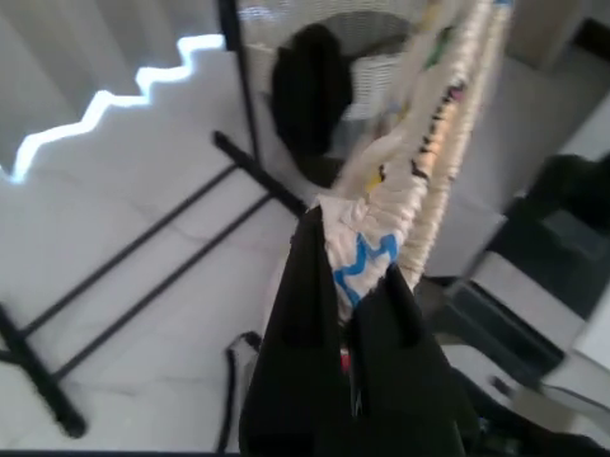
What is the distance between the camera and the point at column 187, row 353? Approximately 95.1 cm
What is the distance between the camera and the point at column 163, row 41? Approximately 128.8 cm
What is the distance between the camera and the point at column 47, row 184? Approximately 115.9 cm
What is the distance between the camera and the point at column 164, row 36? Approximately 127.5 cm
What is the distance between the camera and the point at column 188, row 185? Approximately 116.8 cm
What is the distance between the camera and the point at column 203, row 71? Approximately 137.7 cm
